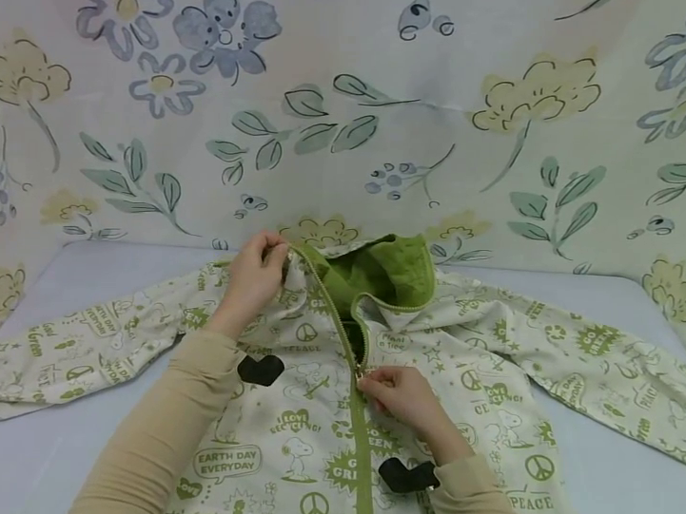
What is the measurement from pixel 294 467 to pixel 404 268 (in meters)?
0.304

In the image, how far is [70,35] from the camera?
47.9 centimetres

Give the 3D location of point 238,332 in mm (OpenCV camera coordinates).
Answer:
(-107, 86, 448)

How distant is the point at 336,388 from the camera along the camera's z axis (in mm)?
566

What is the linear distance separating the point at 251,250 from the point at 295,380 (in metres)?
0.208

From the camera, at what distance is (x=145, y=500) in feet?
1.079

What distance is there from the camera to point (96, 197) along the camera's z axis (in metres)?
0.681

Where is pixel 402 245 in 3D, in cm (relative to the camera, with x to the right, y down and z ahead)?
(7.8, -1.7, 59.9)

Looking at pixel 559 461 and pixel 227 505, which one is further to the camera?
pixel 559 461

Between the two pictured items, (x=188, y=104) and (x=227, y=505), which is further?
(x=188, y=104)

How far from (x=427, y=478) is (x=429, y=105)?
1.533 ft

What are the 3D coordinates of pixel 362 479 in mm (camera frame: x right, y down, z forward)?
(21, 275, 495)

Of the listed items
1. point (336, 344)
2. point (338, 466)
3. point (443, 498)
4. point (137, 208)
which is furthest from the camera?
point (137, 208)

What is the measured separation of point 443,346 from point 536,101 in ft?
1.179

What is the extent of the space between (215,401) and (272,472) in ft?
0.510

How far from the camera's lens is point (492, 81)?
1.704 feet

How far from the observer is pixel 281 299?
561mm

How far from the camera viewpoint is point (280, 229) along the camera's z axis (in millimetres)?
738

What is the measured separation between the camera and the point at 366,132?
23.47 inches

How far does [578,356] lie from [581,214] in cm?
23.0

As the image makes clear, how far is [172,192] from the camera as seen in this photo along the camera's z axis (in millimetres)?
673

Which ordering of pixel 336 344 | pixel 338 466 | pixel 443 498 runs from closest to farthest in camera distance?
1. pixel 443 498
2. pixel 338 466
3. pixel 336 344
